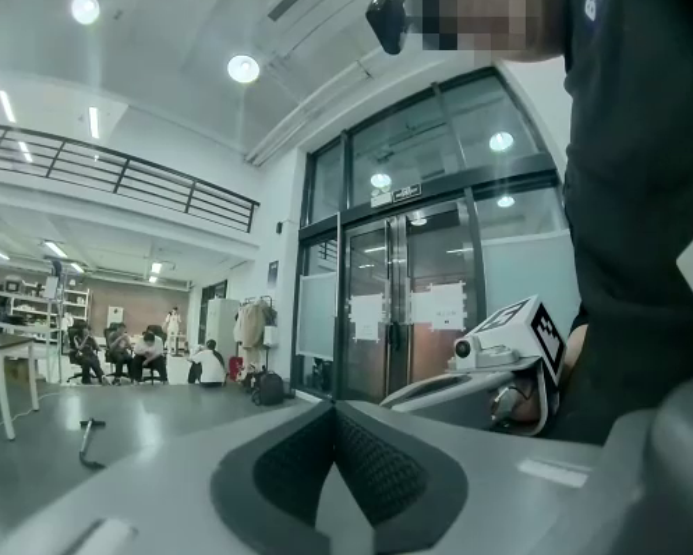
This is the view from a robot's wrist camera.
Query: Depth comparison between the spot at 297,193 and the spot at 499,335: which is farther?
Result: The spot at 297,193.
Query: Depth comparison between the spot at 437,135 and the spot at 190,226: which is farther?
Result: The spot at 190,226.
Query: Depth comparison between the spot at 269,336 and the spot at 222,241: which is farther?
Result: The spot at 222,241.
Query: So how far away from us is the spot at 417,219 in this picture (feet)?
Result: 8 feet.
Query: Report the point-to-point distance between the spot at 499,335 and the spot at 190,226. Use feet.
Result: 13 feet.
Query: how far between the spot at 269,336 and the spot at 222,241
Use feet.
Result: 7 feet.
